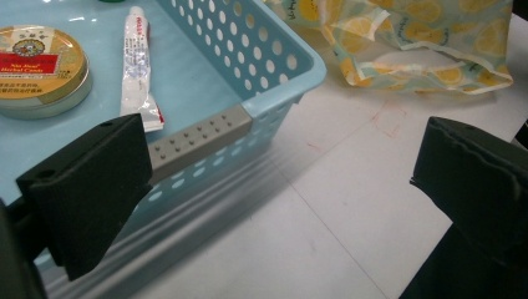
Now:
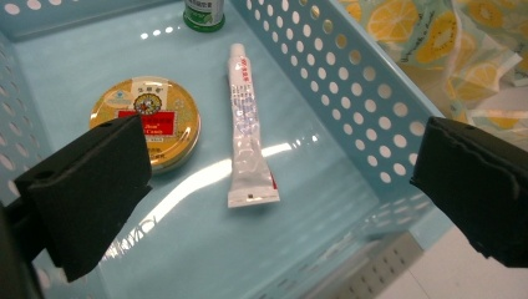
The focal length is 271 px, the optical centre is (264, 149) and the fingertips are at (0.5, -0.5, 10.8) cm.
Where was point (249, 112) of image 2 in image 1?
[140, 59]
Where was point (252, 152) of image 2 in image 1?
[140, 92]
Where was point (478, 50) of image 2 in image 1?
[347, 1]
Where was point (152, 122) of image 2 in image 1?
[32, 63]
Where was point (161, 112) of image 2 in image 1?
[43, 55]
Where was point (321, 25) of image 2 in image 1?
out of view
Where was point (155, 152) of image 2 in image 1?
[31, 86]
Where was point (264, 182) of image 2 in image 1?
[150, 117]
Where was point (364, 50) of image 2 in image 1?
out of view
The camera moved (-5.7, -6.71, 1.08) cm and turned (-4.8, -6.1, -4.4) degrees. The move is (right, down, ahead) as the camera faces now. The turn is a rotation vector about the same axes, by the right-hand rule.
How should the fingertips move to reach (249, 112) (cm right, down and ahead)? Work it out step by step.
Same point in image 1: (140, 59)
Lens distortion: small
Without the rotation = (140, 59) rotated by (4.8, 6.1, 4.4) degrees = (178, 29)
Parallax in y = 29 − 112 = -83 px
Pixels from centre = 29 − 149 = -120 px
Depth = (focal length × move down − pixels from centre × move ahead) ÷ parallax = (271 × (-6.71) − (-120) × 1.08) ÷ (-83) = (-1818.41 − (-129.6)) ÷ (-83) = -1688.81 ÷ (-83) = 20.3 cm
Right of the camera = (x − centre x) × depth ÷ focal length = (249 − 264) × 20.3 ÷ 271 = -1.1 cm
Down from the camera = (y − centre y) × depth ÷ focal length = (112 − 149) × 20.3 ÷ 271 = -2.8 cm
From the fingertips = (right, down, depth) − fingertips = (-1.1, -2.8, 20.3) − (0.5, -0.5, 10.8) = (-1.6, -2.3, 9.5) cm
If I closed now, would that point be between the fingertips? no
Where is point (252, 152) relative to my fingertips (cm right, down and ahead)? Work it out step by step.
Same point in image 1: (140, 92)
Lens distortion: small
Without the rotation = (140, 92) rotated by (4.8, 6.1, 4.4) degrees = (176, 63)
Parallax in y = 63 − 152 = -89 px
Pixels from centre = 63 − 149 = -86 px
Depth = (focal length × move down − pixels from centre × move ahead) ÷ parallax = (271 × (-6.71) − (-86) × 1.08) ÷ (-89) = (-1818.41 − (-92.88)) ÷ (-89) = -1725.53 ÷ (-89) = 19.4 cm
Right of the camera = (x − centre x) × depth ÷ focal length = (252 − 264) × 19.4 ÷ 271 = -0.9 cm
Down from the camera = (y − centre y) × depth ÷ focal length = (152 − 149) × 19.4 ÷ 271 = 0.2 cm
From the fingertips = (right, down, depth) − fingertips = (-0.9, 0.2, 19.4) − (0.5, -0.5, 10.8) = (-1.4, 0.7, 8.6) cm
If I closed now, would that point be between the fingertips? no
